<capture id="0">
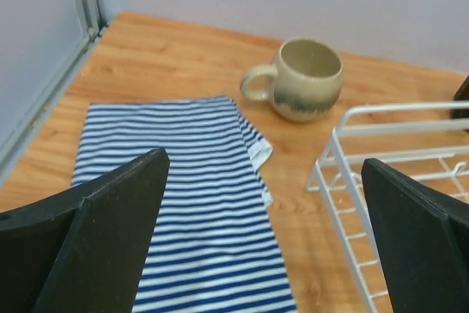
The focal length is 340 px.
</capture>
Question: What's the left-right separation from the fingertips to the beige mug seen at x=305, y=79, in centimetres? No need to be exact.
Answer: right by 4

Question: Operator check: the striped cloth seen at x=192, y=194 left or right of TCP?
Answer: left

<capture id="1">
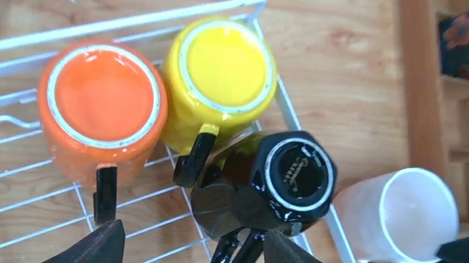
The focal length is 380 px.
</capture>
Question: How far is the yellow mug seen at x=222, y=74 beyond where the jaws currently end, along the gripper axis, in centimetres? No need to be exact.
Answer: 15

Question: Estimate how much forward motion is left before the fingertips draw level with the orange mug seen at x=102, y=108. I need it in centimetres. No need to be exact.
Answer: 11

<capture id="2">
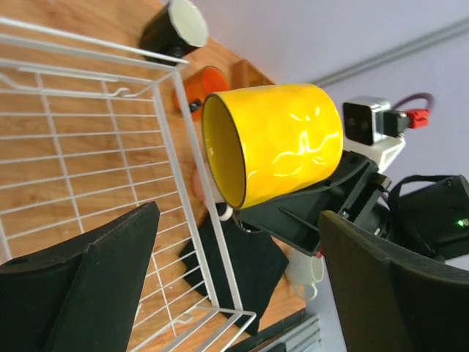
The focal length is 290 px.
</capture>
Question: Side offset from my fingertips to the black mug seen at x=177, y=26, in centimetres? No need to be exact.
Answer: left by 11

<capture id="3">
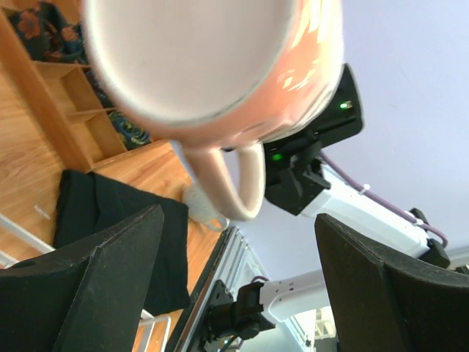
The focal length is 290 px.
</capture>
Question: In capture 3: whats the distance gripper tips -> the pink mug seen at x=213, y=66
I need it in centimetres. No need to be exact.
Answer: 8

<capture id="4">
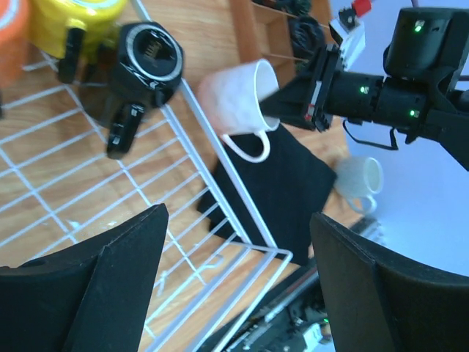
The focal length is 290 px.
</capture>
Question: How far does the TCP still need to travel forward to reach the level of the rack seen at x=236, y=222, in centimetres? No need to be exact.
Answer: 13

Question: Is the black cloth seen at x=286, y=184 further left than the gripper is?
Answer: no

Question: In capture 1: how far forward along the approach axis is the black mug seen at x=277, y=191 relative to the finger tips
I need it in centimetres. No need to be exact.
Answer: 7

